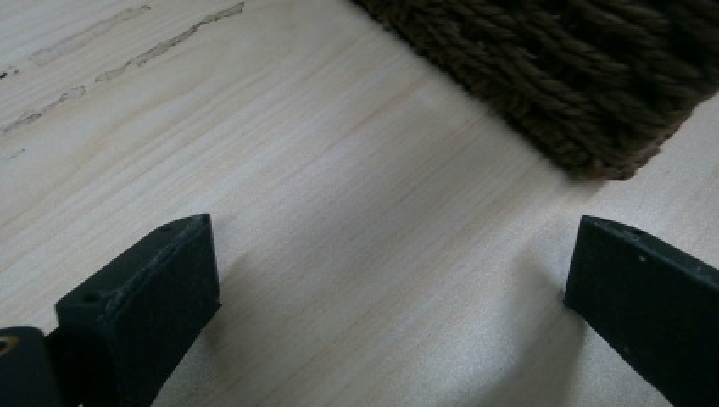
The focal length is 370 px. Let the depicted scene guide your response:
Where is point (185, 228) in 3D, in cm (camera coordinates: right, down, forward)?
(-3.6, 0.5, 7.6)

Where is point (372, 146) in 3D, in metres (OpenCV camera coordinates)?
(0.004, -0.018, 0.118)

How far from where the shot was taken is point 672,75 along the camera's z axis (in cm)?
8.4

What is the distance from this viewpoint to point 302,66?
0.432ft

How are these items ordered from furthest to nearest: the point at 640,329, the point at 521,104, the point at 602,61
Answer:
the point at 521,104 → the point at 602,61 → the point at 640,329

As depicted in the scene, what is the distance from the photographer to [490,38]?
11.2cm

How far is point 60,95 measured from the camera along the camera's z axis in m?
0.127

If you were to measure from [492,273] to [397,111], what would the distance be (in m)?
0.060

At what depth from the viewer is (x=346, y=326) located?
0.314ft

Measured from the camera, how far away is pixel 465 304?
97 millimetres

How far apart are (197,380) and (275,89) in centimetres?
9.2

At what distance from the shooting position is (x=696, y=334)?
0.060 meters

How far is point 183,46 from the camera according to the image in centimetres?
13.5

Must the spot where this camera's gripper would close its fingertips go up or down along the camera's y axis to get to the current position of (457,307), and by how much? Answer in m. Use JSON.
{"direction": "down", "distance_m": 0.020}

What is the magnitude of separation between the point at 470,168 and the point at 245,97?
3.11 inches

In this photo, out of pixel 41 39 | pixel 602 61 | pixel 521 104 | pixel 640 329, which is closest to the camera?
pixel 640 329

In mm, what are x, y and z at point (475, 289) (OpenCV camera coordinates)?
(31, 23, 99)

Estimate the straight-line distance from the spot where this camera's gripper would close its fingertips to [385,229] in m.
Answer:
0.008

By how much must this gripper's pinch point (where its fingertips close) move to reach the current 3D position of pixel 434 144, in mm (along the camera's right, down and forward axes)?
(14, -26, 5)

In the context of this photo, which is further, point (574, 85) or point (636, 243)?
point (574, 85)

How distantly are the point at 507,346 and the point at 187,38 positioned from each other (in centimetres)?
14.9

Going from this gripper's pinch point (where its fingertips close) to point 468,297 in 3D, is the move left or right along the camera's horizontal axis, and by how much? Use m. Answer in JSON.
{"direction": "right", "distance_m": 0.020}

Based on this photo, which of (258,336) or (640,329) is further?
(258,336)

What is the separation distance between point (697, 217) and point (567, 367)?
0.062 metres

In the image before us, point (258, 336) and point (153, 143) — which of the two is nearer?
point (258, 336)

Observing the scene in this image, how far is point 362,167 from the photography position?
4.53 inches

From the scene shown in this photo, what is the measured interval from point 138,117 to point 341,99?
0.225 feet
